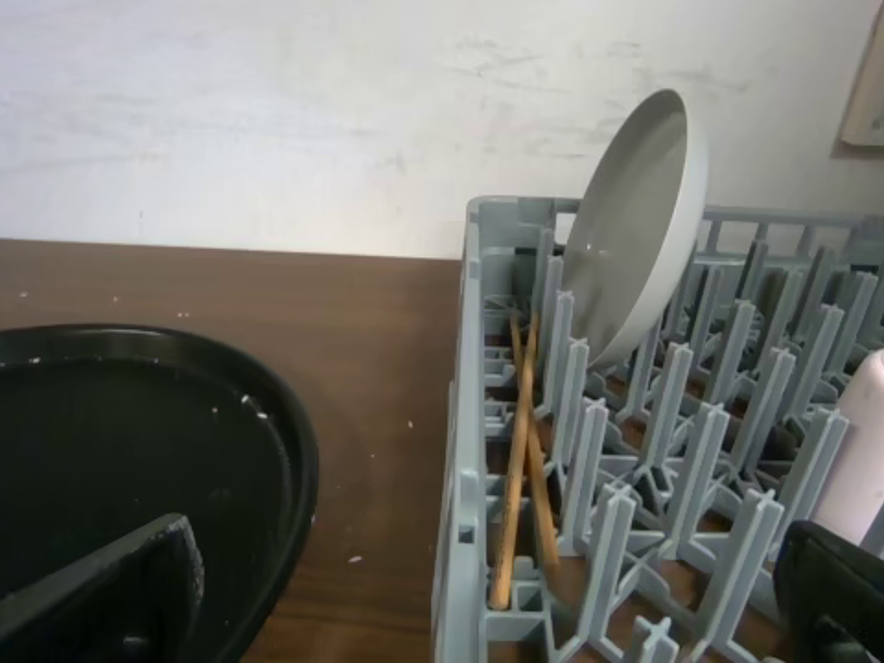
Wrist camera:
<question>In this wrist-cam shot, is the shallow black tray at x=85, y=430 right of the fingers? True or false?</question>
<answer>false</answer>
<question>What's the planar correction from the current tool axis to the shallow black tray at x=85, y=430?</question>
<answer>242mm to the left; 135mm down</answer>
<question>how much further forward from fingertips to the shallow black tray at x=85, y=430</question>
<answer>around 230mm</answer>
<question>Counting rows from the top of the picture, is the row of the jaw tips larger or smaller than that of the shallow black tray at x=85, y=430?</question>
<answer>larger</answer>
